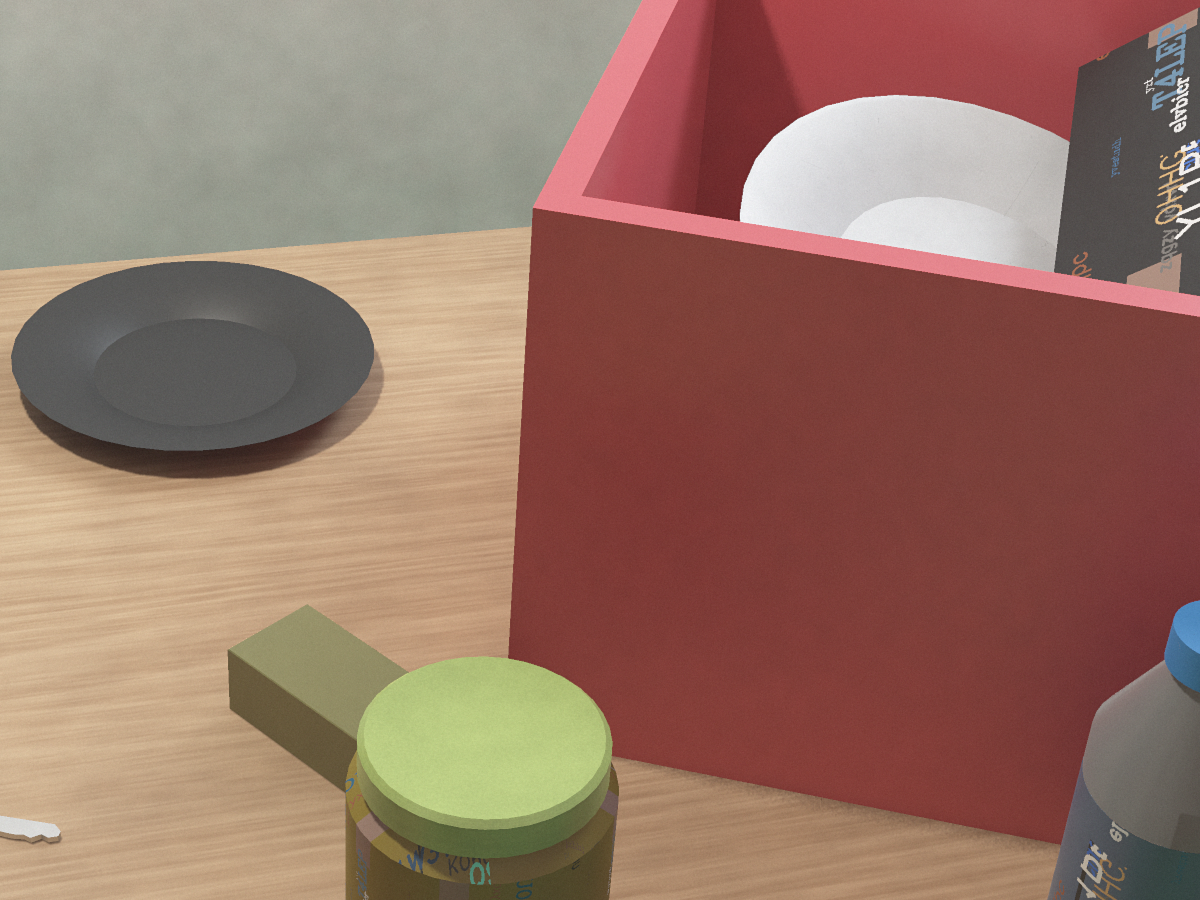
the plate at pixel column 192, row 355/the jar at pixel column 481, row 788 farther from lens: the plate
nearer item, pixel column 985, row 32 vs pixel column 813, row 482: pixel column 813, row 482
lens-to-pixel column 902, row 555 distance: 74cm
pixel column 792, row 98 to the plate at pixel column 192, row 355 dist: 29cm
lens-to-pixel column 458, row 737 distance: 64cm
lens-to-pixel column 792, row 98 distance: 97cm
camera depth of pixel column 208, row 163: 130cm
